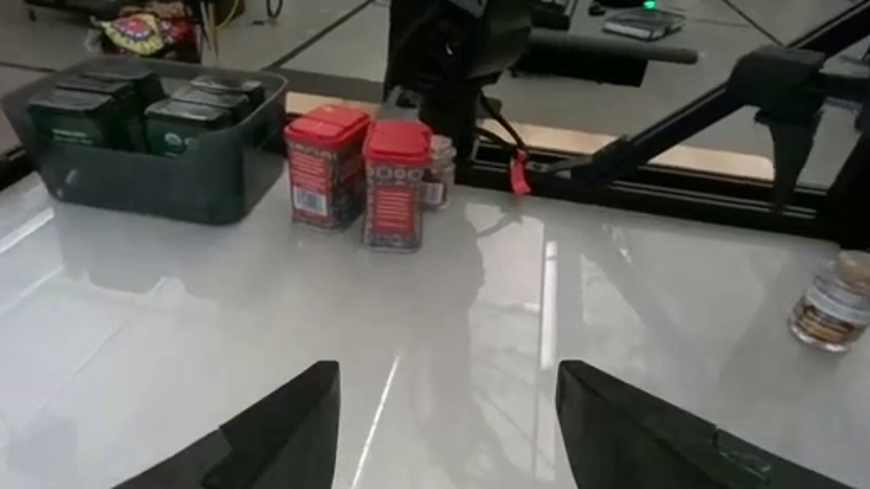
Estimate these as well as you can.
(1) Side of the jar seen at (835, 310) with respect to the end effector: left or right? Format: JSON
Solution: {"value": "right"}
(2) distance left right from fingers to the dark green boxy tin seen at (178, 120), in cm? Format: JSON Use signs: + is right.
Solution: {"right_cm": -17.4}
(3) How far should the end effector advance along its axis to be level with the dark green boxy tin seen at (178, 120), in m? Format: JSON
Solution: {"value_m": 0.318}
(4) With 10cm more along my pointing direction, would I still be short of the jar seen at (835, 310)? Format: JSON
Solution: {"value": true}
